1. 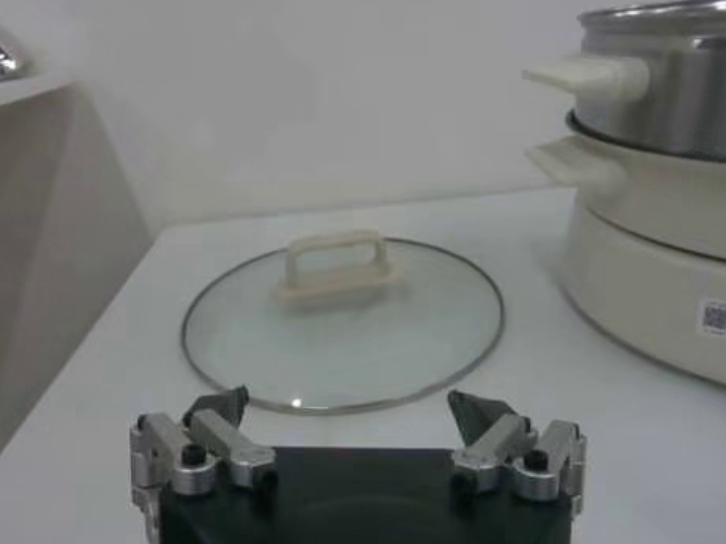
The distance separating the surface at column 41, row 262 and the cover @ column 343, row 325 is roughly 51 centimeters.
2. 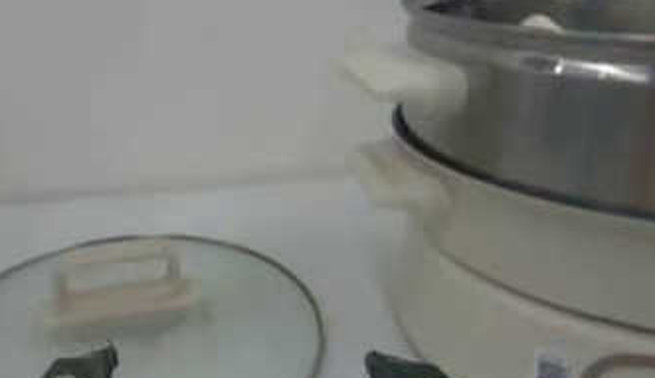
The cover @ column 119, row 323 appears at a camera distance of 45 centimeters.
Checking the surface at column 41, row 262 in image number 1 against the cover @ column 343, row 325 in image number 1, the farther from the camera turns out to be the surface at column 41, row 262 in image number 1.
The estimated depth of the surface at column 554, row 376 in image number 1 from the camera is 37 centimeters.
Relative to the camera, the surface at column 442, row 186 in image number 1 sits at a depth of 69 centimeters.
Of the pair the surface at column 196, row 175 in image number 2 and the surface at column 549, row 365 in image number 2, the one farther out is the surface at column 196, row 175 in image number 2.
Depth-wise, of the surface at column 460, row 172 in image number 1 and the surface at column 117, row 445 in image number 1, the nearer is the surface at column 117, row 445 in image number 1.
